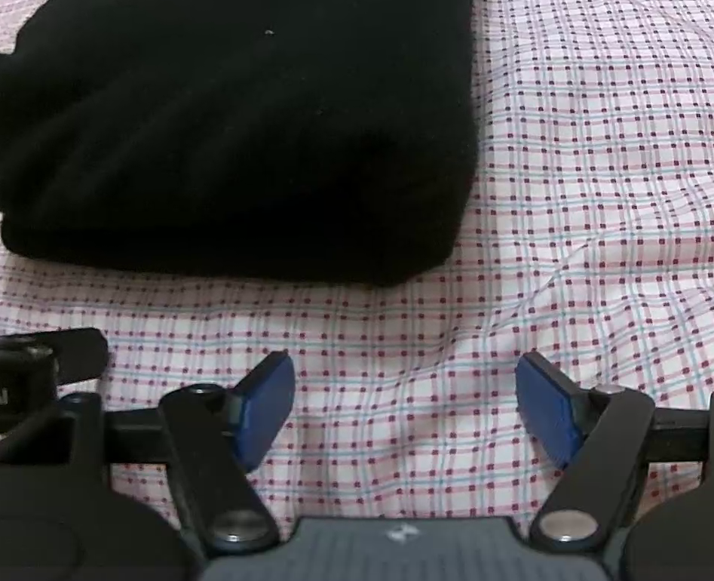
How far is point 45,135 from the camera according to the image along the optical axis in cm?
17.5

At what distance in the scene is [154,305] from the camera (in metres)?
0.192

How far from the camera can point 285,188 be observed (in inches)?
6.09

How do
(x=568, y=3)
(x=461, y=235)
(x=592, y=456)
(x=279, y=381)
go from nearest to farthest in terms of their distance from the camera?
(x=592, y=456), (x=279, y=381), (x=461, y=235), (x=568, y=3)

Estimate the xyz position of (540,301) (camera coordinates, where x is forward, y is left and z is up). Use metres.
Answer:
(0.162, -0.055, -0.004)

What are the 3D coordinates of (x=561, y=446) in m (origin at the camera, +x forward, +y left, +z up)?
(0.099, -0.038, -0.030)

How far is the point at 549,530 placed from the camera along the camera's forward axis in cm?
5.8

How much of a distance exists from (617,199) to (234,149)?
127mm

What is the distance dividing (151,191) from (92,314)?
65 mm

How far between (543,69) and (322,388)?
0.149 meters

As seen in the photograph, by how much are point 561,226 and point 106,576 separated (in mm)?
165

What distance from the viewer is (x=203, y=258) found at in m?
0.182

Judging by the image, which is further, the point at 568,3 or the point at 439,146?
the point at 568,3

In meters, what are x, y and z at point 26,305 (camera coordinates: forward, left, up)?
(0.206, 0.138, -0.009)

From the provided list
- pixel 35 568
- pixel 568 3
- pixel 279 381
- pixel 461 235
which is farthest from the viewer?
pixel 568 3

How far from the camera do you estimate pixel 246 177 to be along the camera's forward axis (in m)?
0.153

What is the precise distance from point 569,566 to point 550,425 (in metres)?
0.057

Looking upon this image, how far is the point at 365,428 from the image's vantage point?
15.7 centimetres

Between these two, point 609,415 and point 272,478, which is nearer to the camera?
point 609,415

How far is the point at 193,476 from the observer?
7.1cm

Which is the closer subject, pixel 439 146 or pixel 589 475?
pixel 589 475

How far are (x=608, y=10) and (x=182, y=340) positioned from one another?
228 millimetres

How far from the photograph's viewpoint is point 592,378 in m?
0.150
